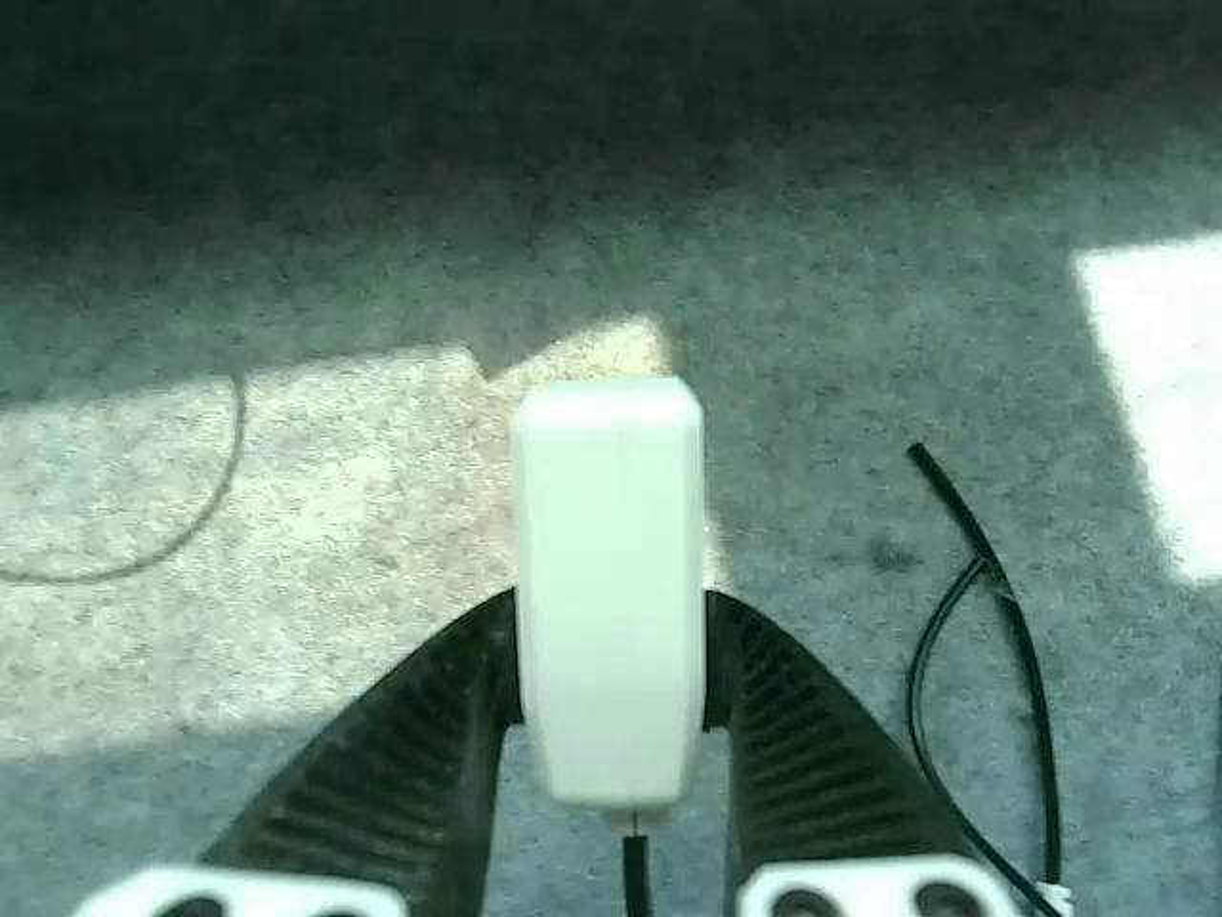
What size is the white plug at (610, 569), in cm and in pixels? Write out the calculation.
Physical size ≈ 5.6 cm
Edges: (606, 381), (616, 815)
Apparent size = √((616 − 606)² + (815 − 381)²) = 434 px
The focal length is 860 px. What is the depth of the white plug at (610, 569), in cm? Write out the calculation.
Distance = focal length × physical size ÷ apparent size = 860 × 5.6 ÷ 434 = 11.1 cm
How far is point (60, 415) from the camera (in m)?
0.252
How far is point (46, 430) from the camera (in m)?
0.251
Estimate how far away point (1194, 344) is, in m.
0.285
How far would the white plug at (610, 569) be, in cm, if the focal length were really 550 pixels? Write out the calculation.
Distance = focal length × physical size ÷ apparent size = 550 × 5.6 ÷ 434 = 7.1 cm
